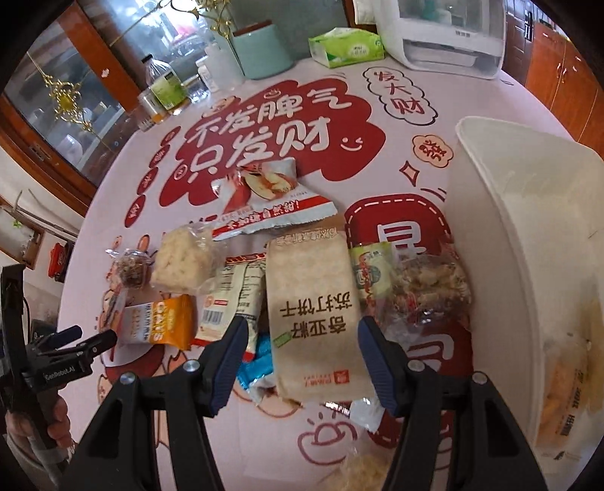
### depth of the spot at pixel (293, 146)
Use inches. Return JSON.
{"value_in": 9.9}

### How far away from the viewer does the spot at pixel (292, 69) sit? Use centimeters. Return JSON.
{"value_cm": 37.0}

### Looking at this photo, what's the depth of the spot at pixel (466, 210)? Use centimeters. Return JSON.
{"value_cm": 12.2}

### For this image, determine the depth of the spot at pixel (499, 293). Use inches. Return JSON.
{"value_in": 3.5}

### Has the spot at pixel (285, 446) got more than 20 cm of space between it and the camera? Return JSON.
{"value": false}

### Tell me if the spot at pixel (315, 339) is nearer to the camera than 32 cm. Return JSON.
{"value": true}

